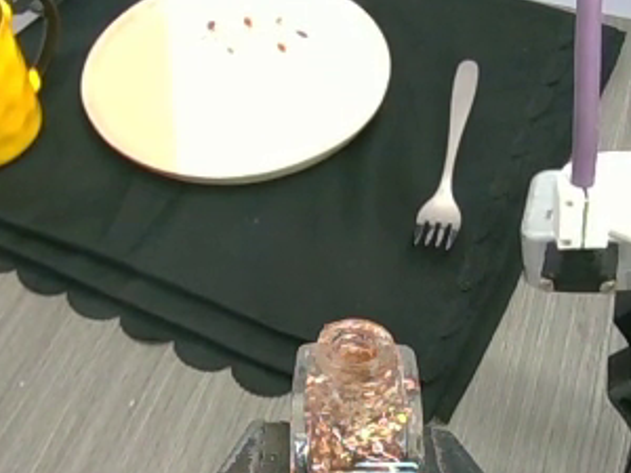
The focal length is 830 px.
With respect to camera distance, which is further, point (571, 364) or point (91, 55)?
point (91, 55)

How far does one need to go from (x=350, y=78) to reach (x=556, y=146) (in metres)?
0.147

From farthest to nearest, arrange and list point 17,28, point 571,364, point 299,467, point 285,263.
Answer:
point 17,28, point 285,263, point 571,364, point 299,467

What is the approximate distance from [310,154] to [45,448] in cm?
23.7

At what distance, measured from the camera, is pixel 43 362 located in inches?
18.31

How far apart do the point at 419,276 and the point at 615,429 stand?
0.456ft

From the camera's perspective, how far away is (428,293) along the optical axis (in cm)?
46.9

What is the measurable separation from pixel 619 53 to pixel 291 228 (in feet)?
0.940

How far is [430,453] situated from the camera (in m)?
0.122

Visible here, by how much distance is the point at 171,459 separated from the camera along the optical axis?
16.59 inches

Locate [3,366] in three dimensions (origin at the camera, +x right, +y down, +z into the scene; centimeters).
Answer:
(-17.3, 7.3, 46.5)

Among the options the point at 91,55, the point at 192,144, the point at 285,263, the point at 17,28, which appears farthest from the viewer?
the point at 17,28

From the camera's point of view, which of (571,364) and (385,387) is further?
(571,364)

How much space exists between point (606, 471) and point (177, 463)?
21.9cm

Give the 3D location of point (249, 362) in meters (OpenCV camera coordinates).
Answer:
(-0.036, 0.070, 0.454)

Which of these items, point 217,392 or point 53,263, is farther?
point 53,263

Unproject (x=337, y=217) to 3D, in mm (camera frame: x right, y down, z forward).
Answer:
(14, -11, 511)

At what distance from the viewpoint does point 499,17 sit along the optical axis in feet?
2.039

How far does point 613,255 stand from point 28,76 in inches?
16.81

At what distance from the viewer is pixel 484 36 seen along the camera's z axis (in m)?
0.613

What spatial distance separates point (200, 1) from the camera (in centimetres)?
64.9

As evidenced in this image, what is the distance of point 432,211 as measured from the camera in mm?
506

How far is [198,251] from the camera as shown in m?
0.498
